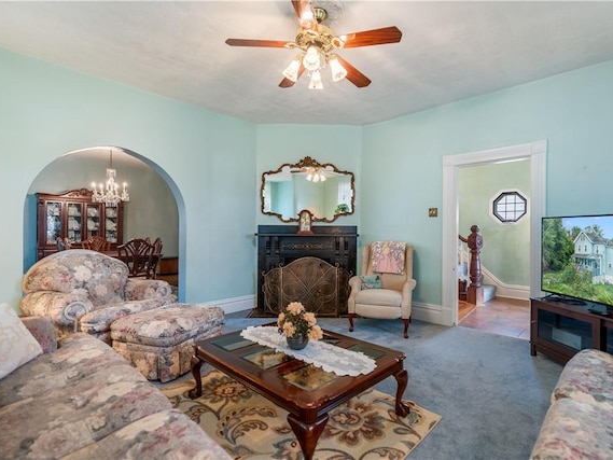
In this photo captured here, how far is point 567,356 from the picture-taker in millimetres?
2626

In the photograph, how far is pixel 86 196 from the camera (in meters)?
6.57

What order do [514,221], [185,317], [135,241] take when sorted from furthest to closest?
[514,221] → [135,241] → [185,317]

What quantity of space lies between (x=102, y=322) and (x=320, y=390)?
6.56 feet

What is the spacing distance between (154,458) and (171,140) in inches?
146

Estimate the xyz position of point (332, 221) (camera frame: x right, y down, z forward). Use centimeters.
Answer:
(40, -13, 490)

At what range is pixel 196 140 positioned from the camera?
4325mm

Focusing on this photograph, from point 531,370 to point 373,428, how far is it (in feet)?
5.60

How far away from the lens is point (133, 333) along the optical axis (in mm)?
2541

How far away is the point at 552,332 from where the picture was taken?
9.25ft

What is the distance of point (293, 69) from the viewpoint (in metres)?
2.33

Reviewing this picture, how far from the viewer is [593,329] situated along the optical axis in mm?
2413

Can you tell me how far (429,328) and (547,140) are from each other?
2.43 m

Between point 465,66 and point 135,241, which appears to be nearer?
point 465,66

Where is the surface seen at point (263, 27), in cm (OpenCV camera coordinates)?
(-33, -158, 255)

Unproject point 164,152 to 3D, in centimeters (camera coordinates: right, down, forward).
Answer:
(-172, -94, 403)

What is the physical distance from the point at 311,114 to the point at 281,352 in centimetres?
334

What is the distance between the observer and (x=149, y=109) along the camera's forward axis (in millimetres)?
3882

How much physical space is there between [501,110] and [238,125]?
11.1 ft

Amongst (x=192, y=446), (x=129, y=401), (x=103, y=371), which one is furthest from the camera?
(x=103, y=371)

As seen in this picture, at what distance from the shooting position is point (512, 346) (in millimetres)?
3211

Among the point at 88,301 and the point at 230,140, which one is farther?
the point at 230,140

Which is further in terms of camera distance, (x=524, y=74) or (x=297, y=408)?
(x=524, y=74)
